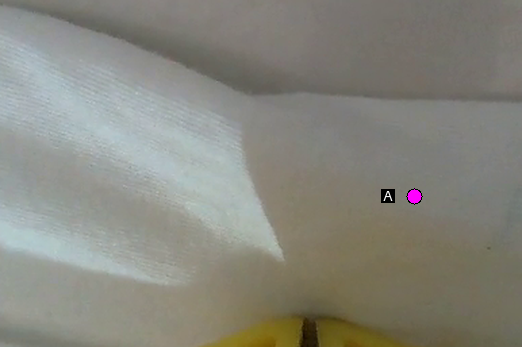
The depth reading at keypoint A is 8.1 cm.
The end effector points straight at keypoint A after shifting 1.5 cm to the right and 3.0 cm up.
